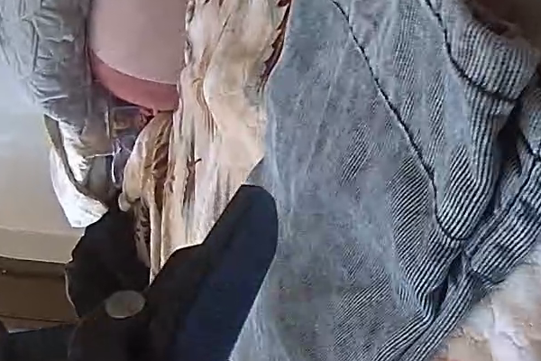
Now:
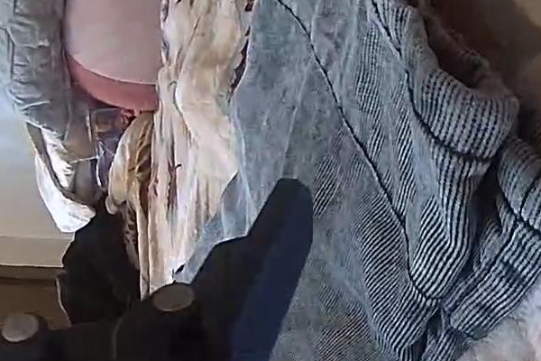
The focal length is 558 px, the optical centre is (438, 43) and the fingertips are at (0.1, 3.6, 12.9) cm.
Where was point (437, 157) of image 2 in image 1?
[470, 97]
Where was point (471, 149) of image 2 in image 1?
[499, 89]
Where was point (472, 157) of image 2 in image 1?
[500, 97]
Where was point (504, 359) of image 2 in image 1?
[518, 305]
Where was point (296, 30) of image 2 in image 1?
[334, 15]
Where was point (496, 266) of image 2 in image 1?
[515, 206]
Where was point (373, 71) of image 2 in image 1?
[410, 41]
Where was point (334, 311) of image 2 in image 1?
[356, 275]
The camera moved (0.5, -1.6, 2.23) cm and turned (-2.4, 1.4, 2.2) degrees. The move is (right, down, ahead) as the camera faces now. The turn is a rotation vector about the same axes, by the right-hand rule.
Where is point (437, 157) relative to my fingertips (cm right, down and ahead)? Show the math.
Same point in image 1: (470, 97)
Lens distortion: small
Corrected for the turn = (470, 97) rotated by (2.4, -1.4, -2.2) degrees = (458, 72)
Shift in y = 72 - 157 = -85 px
Pixels from centre = 72 - 43 = 29 px
Depth = (focal length * move down - pixels from centre * move ahead) / shift = (558 * (-1.6) - 29 * 2.23) / (-85) = (-892.8 - 64.67) / (-85) = -957.47 / (-85) = 11.3 cm
Right of the camera = (x - centre x) * depth / focal length = (437 - 438) * 11.3 / 558 = 0.0 cm
Down from the camera = (y - centre y) * depth / focal length = (157 - 43) * 11.3 / 558 = 2.3 cm
From the fingertips = (right, down, depth) - fingertips = (0.0, 2.3, 11.3) - (0.1, 3.6, 12.9) = (-0.1, -1.3, -1.6) cm
If I closed now, would that point be between the fingertips? maybe
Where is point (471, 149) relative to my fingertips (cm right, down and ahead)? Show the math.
Same point in image 1: (499, 89)
Lens distortion: small
Corrected for the turn = (499, 89) rotated by (2.4, -1.4, -2.2) degrees = (486, 63)
Shift in y = 63 - 149 = -86 px
Pixels from centre = 63 - 43 = 20 px
Depth = (focal length * move down - pixels from centre * move ahead) / shift = (558 * (-1.6) - 20 * 2.23) / (-86) = (-892.8 - 44.6) / (-86) = -937.4 / (-86) = 10.9 cm
Right of the camera = (x - centre x) * depth / focal length = (471 - 438) * 10.9 / 558 = 0.6 cm
Down from the camera = (y - centre y) * depth / focal length = (149 - 43) * 10.9 / 558 = 2.1 cm
From the fingertips = (right, down, depth) - fingertips = (0.6, 2.1, 10.9) - (0.1, 3.6, 12.9) = (0.5, -1.5, -2.0) cm
If I closed now, would that point be between the fingertips? no
